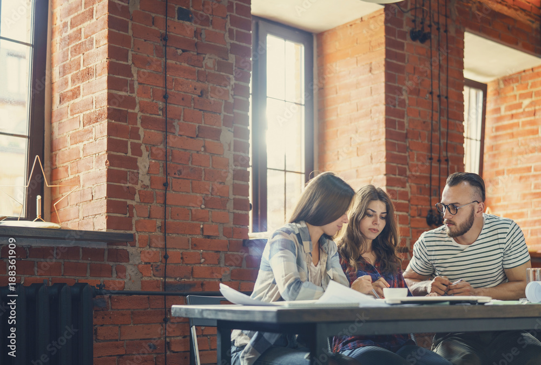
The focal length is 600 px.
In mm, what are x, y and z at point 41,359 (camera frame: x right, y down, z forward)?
(-931, 718, 2453)

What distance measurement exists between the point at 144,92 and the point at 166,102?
12cm

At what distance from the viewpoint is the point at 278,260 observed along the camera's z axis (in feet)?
6.63

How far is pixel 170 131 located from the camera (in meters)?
2.99

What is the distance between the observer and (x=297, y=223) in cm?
229

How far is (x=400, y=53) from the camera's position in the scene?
405cm

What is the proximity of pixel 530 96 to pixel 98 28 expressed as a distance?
148 inches

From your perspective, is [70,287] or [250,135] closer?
[70,287]

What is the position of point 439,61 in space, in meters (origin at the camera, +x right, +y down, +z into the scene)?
(1.20, -0.86, 4.29)

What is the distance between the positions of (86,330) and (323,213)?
1134 mm

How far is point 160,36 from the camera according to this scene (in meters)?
3.00

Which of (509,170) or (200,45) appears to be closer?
(200,45)

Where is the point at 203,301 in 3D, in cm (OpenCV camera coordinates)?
(-26, 47, 237)

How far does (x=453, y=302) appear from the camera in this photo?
66.4 inches

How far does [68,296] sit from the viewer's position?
8.30 feet

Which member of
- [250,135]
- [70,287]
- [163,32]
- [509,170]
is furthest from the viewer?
[509,170]

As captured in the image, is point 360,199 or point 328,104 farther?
point 328,104

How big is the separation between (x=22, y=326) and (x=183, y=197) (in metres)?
0.95

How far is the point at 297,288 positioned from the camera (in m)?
1.92

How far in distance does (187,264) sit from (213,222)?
255mm

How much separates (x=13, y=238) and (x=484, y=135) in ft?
13.6

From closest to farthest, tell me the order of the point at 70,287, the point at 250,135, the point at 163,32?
1. the point at 70,287
2. the point at 163,32
3. the point at 250,135

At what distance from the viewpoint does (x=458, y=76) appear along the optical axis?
441 centimetres
